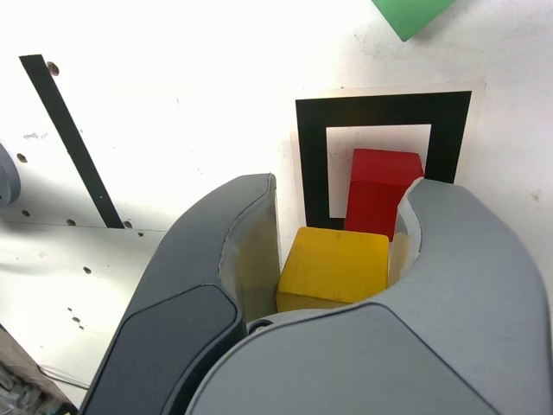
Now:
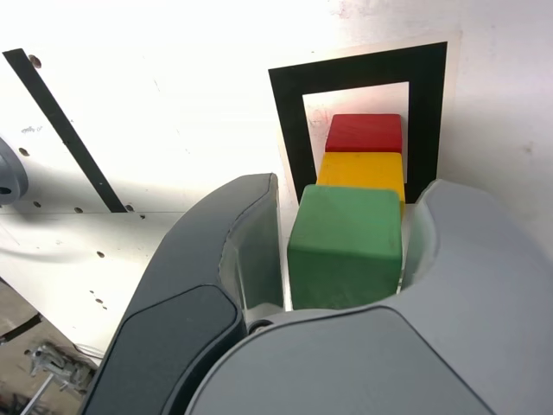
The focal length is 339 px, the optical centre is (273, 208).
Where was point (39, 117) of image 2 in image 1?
[46, 124]
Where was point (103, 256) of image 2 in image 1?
[89, 272]
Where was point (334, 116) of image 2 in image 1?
[355, 150]
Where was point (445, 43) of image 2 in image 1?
[469, 92]
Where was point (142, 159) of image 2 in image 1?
[150, 176]
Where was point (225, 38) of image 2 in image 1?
[256, 66]
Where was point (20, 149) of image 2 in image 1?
[18, 154]
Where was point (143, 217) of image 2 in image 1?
[140, 235]
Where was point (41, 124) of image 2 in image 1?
[47, 132]
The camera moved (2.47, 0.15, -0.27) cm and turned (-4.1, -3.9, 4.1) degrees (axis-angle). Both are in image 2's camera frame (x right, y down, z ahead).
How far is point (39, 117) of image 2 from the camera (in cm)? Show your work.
Same point in image 1: (46, 124)
Lens distortion: small
With the camera's turn undone = (46, 124) rotated by (4.1, 3.9, -4.1) degrees = (68, 117)
Disparity in x = 68 − 39 = 29 px
Pixels from centre = 68 − 273 = -205 px
Depth = (focal length × move right − pixels from centre × move ahead) ÷ disparity = (339 × 2.47 − (-205) × (-0.27)) ÷ 29 = (837.33 − 55.35) ÷ 29 = 781.98 ÷ 29 = 27.0 cm
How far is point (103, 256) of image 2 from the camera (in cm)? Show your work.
Same point in image 1: (89, 272)
Lens distortion: small
With the camera's turn undone = (89, 272) rotated by (4.1, 3.9, -4.1) degrees = (124, 257)
Disparity in x = 124 − 103 = 21 px
Pixels from centre = 124 − 273 = -149 px
Depth = (focal length × move right − pixels from centre × move ahead) ÷ disparity = (339 × 2.47 − (-149) × (-0.27)) ÷ 21 = (837.33 − 40.23) ÷ 21 = 797.1 ÷ 21 = 38.0 cm
